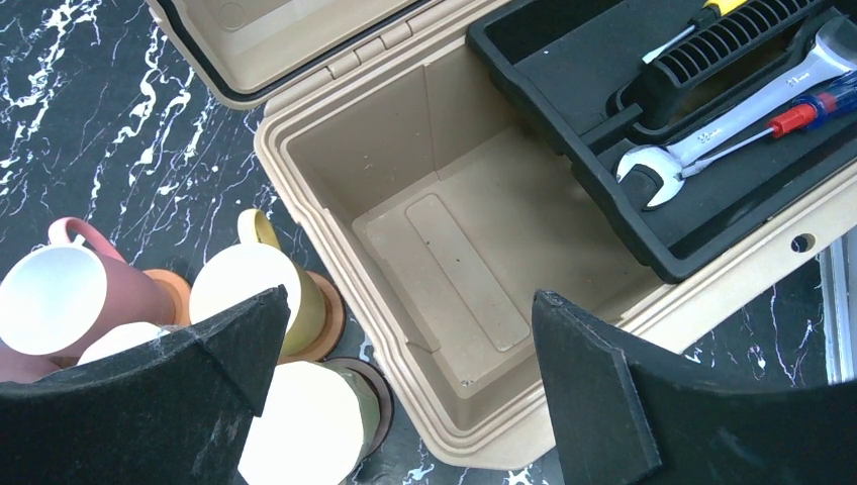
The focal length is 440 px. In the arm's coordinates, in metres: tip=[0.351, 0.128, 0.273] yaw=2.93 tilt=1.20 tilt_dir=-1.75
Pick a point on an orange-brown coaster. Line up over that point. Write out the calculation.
Orange-brown coaster: at (171, 282)
Where the gripper would land: (441, 357)
Error right in the picture ≈ -0.258 m
Error up in the picture ≈ 0.073 m
Picture right, in the arm's axes = (cos(yaw), sin(yaw)) = (cos(2.93), sin(2.93)) = (-0.978, 0.210)
Picture up, in the arm's axes = (-sin(yaw), cos(yaw)) = (-0.210, -0.978)
Move = error right · picture right + error up · picture up = -0.258 · (-0.978, 0.210) + 0.073 · (-0.210, -0.978) = (0.237, -0.126) m
Target = tip + move = (0.351, 0.128) + (0.237, -0.126) = (0.588, 0.002) m
Distance to move = √(0.237² + (-0.126)²) = 0.268 m
Lined up before the move (within 0.02 m)? 0.268 ≥ 0.02, so no
